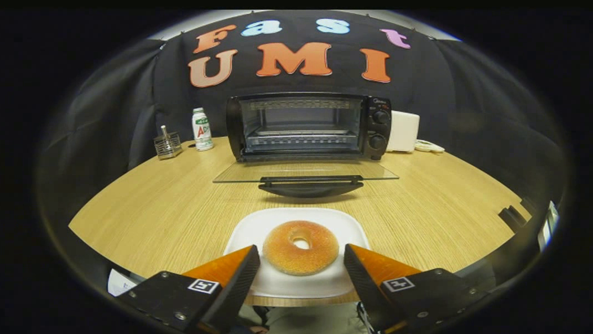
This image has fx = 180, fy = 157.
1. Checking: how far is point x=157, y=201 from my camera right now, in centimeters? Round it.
29 centimeters
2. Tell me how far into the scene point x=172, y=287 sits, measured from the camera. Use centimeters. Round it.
5 centimeters
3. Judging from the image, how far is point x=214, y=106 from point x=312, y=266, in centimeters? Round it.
98 centimeters
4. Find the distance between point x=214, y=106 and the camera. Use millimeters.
855 millimeters
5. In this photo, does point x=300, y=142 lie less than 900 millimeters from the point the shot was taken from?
yep
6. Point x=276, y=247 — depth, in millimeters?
157 millimeters
